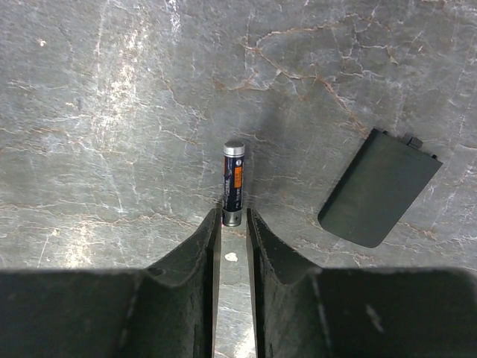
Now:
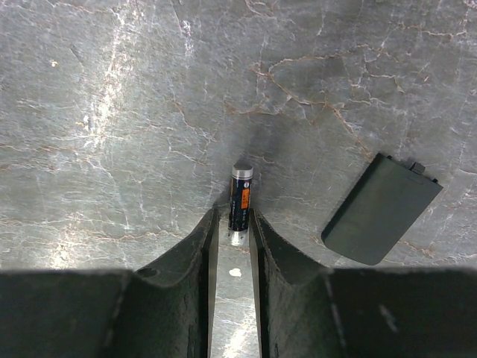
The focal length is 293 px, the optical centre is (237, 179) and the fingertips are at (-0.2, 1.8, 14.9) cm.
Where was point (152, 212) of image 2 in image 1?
[145, 194]
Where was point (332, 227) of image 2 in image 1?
[329, 207]
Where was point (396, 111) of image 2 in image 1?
[390, 84]
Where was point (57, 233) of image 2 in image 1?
[52, 217]
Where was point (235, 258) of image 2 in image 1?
[230, 242]
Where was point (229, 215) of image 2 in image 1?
[223, 196]
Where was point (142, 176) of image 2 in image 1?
[134, 157]
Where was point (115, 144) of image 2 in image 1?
[106, 124]
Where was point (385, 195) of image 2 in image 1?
[382, 173]
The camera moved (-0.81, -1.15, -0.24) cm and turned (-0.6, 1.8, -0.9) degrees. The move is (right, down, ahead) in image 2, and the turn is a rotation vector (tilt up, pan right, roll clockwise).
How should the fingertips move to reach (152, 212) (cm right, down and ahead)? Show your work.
Match in image 1: (145, 194)
Lens distortion: small
Without the rotation = (145, 194) rotated by (0.6, -1.8, 0.9) degrees = (135, 190)
Parallax in y = 190 − 212 = -22 px
Pixels from centre = 190 − 179 = 11 px
Depth = (focal length × move down − pixels from centre × move ahead) ÷ parallax = (293 × (-1.15) − 11 × (-0.24)) ÷ (-22) = (-336.95 − (-2.64)) ÷ (-22) = -334.31 ÷ (-22) = 15.2 cm
Right of the camera = (x − centre x) × depth ÷ focal length = (152 − 237) × 15.2 ÷ 293 = -4.4 cm
Down from the camera = (y − centre y) × depth ÷ focal length = (212 − 179) × 15.2 ÷ 293 = 1.7 cm
Offset = (right, down, depth) − fingertips = (-4.4, 1.7, 15.2) − (-0.2, 1.8, 14.9) = (-4.2, -0.1, 0.3) cm
Would closing now pinch that exact spot? maybe
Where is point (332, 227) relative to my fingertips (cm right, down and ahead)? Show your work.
Match in image 1: (329, 207)
Lens distortion: small
Without the rotation = (329, 207) rotated by (0.6, -1.8, 0.9) degrees = (318, 205)
Parallax in y = 205 − 227 = -22 px
Pixels from centre = 205 − 179 = 26 px
Depth = (focal length × move down − pixels from centre × move ahead) ÷ parallax = (293 × (-1.15) − 26 × (-0.24)) ÷ (-22) = (-336.95 − (-6.24)) ÷ (-22) = -330.71 ÷ (-22) = 15.0 cm
Right of the camera = (x − centre x) × depth ÷ focal length = (332 − 237) × 15.0 ÷ 293 = 4.9 cm
Down from the camera = (y − centre y) × depth ÷ focal length = (227 − 179) × 15.0 ÷ 293 = 2.5 cm
Offset = (right, down, depth) − fingertips = (4.9, 2.5, 15.0) − (-0.2, 1.8, 14.9) = (5.1, 0.7, 0.1) cm
Would closing now pinch that exact spot? no
